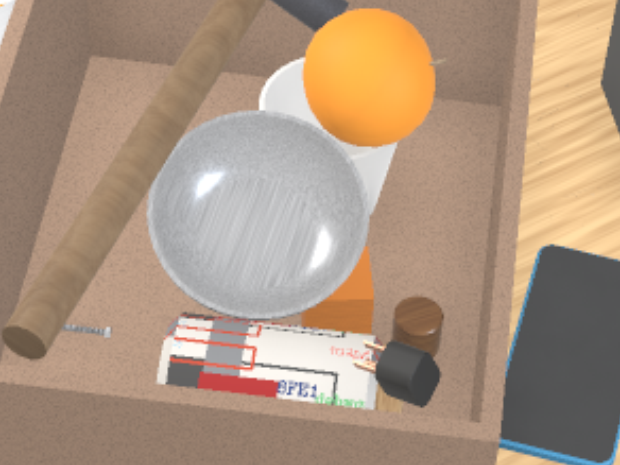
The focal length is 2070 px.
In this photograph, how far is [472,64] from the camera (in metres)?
1.369

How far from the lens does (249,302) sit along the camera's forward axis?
1.215 m

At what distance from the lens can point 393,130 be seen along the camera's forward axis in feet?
3.996

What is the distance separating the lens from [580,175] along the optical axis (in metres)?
1.361

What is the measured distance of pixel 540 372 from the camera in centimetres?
124.6
